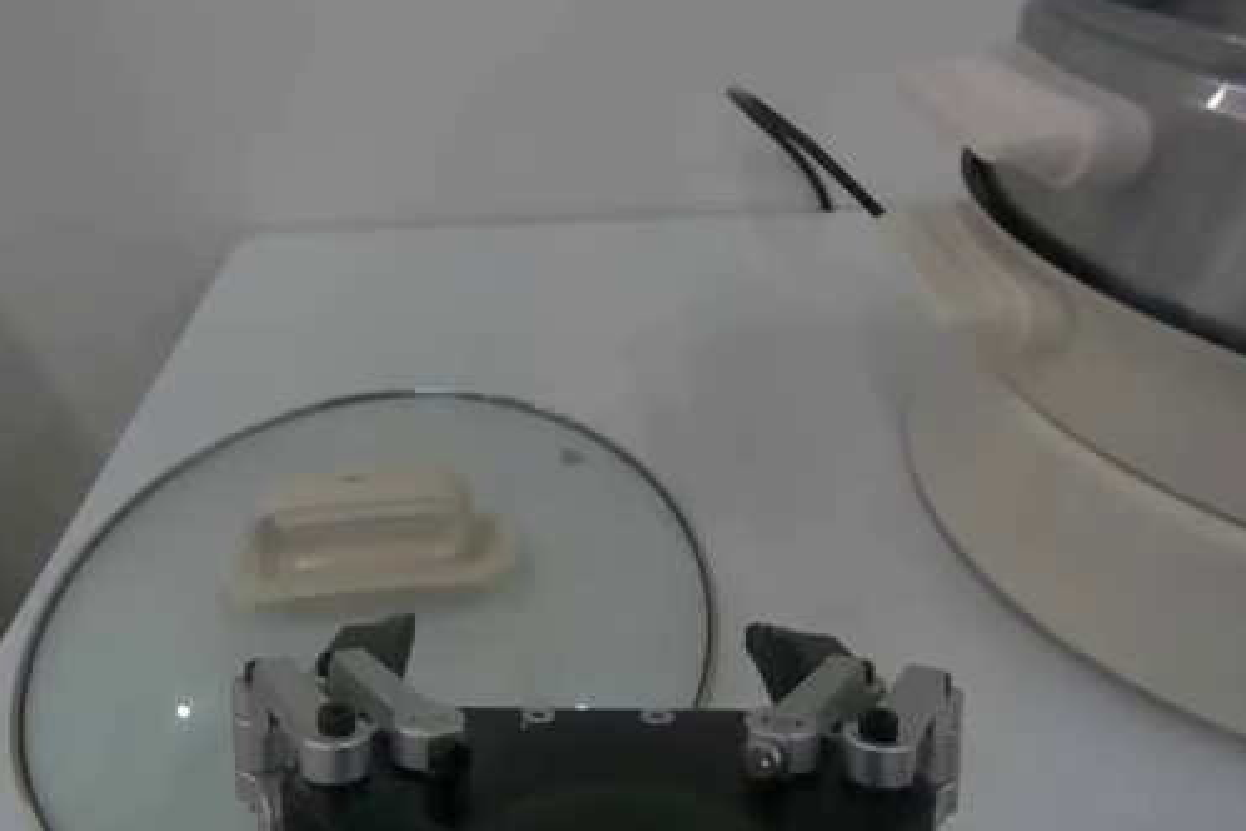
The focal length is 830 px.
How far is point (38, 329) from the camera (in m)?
0.641
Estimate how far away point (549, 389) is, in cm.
46.3
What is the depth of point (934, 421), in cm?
37.4
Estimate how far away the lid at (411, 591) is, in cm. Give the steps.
True span ≈ 27.8 cm
Endpoints: (16, 765), (655, 485)
Apparent span = sqrt((655 - 16)^2 + (765 - 485)^2) = 698 px
Depth = focal length * true span / apparent span = 830 * 27.8 / 698 = 33.1 cm
